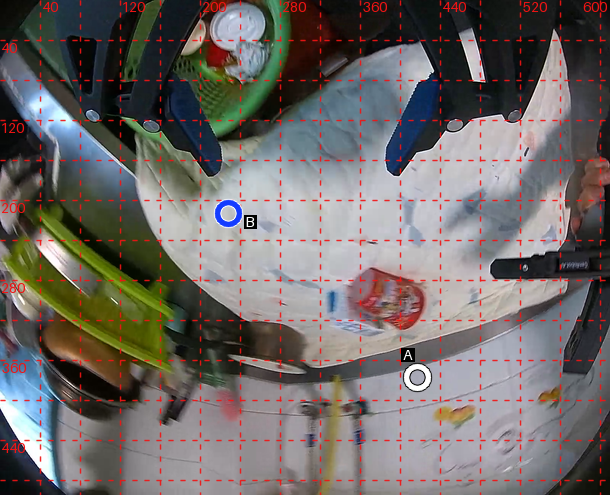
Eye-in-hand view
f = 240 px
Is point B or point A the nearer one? Point B.
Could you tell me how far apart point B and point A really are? About 549 millimeters.
